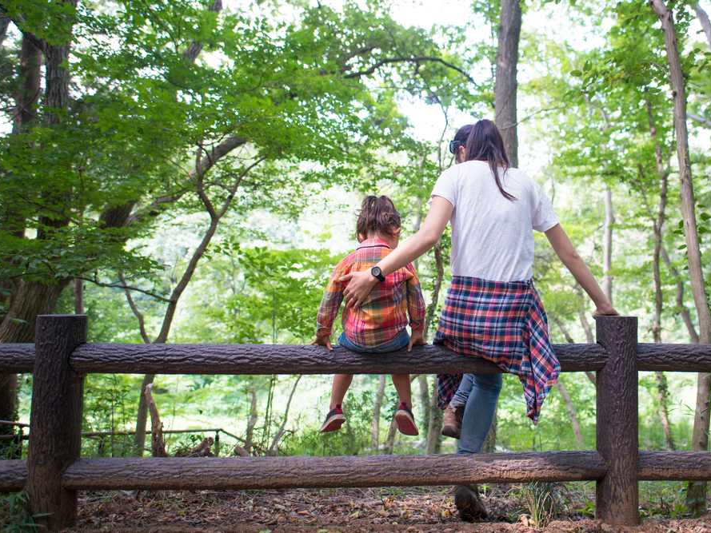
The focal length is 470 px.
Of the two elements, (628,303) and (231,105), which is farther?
(628,303)

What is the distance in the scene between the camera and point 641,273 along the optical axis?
10533mm

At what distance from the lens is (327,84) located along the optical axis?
5.72 m

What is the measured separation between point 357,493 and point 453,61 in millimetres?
8150

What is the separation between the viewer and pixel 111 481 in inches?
86.6

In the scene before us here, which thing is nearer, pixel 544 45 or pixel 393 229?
pixel 393 229

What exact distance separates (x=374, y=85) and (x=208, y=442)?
26.1 feet

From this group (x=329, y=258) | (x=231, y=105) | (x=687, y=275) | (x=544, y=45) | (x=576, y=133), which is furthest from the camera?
(x=544, y=45)

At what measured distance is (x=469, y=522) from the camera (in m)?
2.46

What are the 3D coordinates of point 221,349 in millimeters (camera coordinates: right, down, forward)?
(-651, 405, 2256)

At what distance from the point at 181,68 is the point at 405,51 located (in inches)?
203

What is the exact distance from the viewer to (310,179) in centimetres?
788

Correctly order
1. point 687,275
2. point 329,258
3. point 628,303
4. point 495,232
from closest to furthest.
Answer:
point 495,232 → point 329,258 → point 687,275 → point 628,303

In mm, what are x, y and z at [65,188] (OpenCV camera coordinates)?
(-3072, -822, 4879)

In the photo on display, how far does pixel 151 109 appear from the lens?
458 centimetres

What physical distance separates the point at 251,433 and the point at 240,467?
360 centimetres

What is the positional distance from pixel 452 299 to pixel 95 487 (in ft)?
6.33

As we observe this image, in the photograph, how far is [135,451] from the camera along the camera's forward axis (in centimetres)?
385

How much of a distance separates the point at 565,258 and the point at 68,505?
2682 millimetres

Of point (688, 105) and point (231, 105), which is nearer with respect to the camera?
point (231, 105)

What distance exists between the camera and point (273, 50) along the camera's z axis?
5449 mm

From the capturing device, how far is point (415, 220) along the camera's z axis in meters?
12.2

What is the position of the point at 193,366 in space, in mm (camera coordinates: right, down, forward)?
(-794, 488, 2260)
